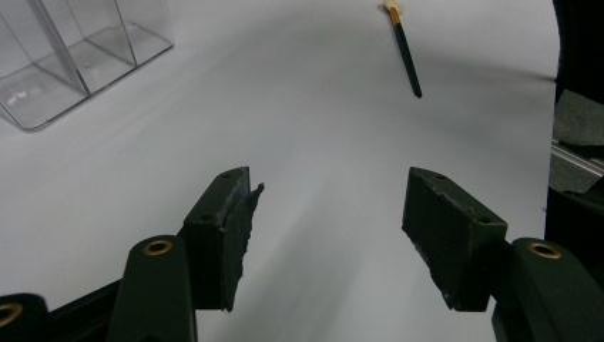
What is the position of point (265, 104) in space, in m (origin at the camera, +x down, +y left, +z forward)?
(-0.051, 0.028, 0.237)

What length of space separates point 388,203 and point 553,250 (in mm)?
137

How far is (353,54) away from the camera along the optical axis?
0.958 ft

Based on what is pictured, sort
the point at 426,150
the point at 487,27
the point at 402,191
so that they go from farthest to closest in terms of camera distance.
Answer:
the point at 487,27, the point at 426,150, the point at 402,191

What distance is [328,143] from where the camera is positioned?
0.224 meters

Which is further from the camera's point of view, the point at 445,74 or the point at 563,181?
the point at 563,181

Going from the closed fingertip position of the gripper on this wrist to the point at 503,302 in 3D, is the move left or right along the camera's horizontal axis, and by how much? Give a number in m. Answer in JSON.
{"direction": "right", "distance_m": 0.034}

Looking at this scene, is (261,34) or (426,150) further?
(261,34)

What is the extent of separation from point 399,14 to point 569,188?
1.140m

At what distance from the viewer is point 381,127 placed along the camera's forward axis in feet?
0.793

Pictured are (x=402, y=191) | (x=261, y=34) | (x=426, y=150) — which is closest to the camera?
(x=402, y=191)

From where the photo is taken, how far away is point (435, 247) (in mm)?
84

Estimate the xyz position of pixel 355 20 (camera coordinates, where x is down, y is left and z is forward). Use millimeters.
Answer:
(-161, -57, 329)

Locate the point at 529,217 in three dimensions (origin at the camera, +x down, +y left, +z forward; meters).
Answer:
(0.032, -0.158, 0.213)

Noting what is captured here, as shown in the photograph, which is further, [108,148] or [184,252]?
[108,148]

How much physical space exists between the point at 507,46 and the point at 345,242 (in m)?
0.324

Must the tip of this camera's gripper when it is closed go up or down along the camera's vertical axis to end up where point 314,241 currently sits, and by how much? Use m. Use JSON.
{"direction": "down", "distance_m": 0.033}

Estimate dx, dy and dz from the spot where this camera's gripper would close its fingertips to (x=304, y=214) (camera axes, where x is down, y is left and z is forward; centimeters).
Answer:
(1.9, 0.8, 7.5)

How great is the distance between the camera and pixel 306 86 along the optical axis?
0.256 metres

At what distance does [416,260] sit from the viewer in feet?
0.596

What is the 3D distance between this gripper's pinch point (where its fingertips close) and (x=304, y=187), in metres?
0.086

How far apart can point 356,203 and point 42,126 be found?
0.677ft

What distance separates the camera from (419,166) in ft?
0.737

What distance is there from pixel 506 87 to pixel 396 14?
0.138 meters

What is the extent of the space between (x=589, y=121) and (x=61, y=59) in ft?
5.832

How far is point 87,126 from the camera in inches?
7.92

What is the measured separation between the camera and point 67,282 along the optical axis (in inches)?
5.80
